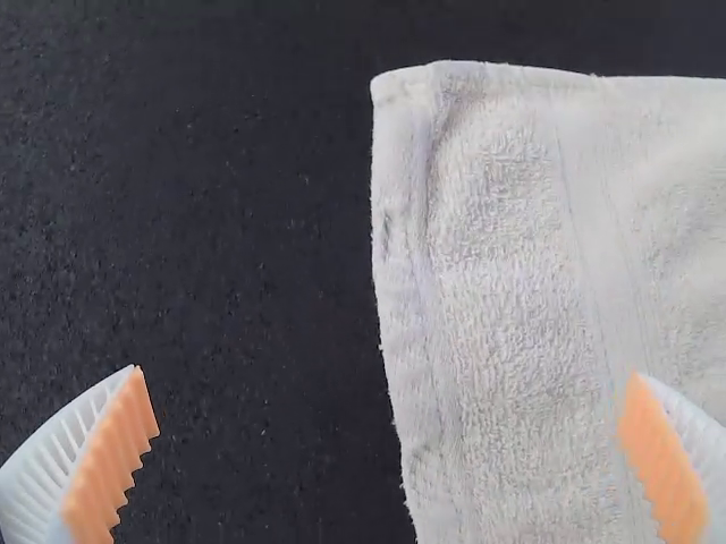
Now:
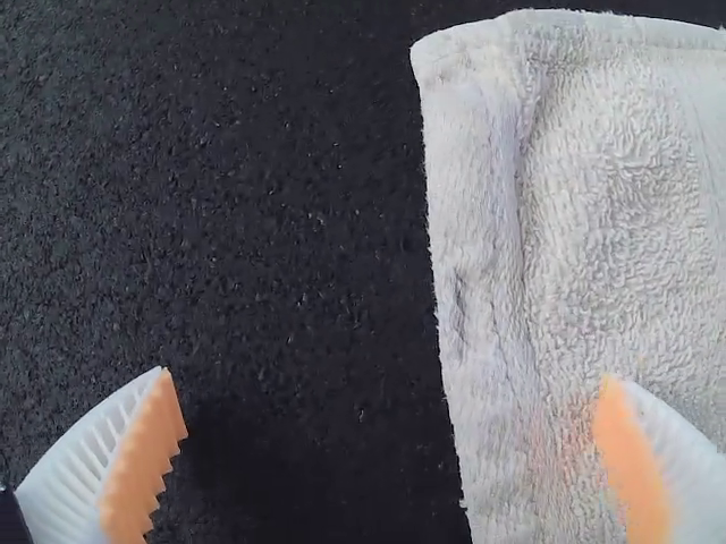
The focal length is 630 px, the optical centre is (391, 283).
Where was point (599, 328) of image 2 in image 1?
[474, 254]
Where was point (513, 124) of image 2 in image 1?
[428, 129]
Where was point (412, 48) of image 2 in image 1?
[371, 81]
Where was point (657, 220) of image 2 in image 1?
[519, 194]
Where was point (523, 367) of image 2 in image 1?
[422, 269]
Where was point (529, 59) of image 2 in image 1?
[443, 92]
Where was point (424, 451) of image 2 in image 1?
[358, 316]
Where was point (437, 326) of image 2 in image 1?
[371, 243]
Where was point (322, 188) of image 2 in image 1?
[308, 159]
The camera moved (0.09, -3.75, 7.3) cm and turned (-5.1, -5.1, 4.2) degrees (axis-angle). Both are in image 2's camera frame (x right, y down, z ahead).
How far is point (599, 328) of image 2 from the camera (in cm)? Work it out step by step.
Same point in image 1: (474, 254)
Lens distortion: too large to triangulate
Depth by eye: about 11.5 cm
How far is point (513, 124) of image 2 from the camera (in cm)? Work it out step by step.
Same point in image 1: (428, 129)
Lens distortion: too large to triangulate
Depth by eye: about 12.2 cm
